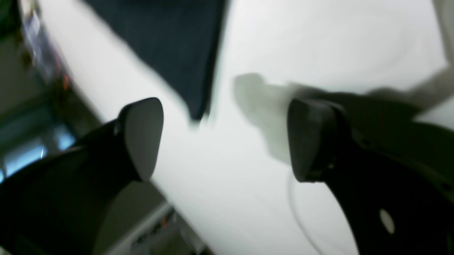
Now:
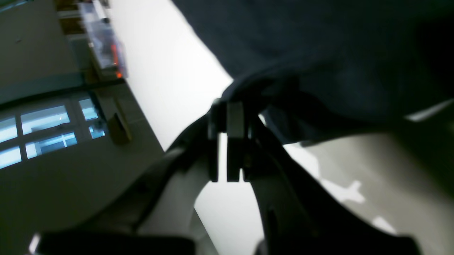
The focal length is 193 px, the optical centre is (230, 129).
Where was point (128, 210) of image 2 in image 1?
on the gripper
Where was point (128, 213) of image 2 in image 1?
on the gripper
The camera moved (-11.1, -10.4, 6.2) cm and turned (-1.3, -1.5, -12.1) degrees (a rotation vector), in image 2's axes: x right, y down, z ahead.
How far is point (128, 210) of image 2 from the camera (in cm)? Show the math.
Same point in image 1: it moves with the camera, so can't triangulate
Estimated depth ~ 5.4 cm
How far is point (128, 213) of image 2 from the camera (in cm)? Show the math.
Same point in image 1: it moves with the camera, so can't triangulate
Estimated depth ~ 5.3 cm
